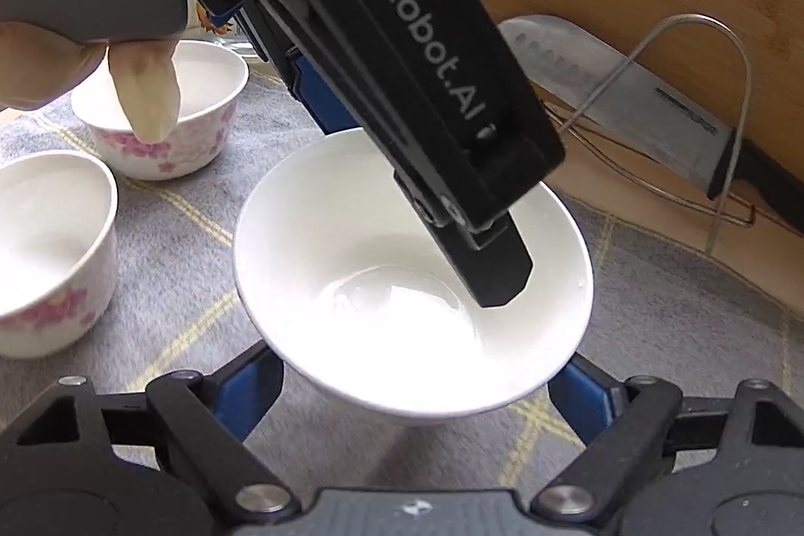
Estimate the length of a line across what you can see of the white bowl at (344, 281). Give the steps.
Real span ≈ 9.4 cm
Opposite edges: (235, 231), (581, 336)
Span in the image = sqrt((581 - 235)^2 + (336 - 231)^2) = 362 px
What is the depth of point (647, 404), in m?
0.08
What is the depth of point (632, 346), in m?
0.26
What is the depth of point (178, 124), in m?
0.25
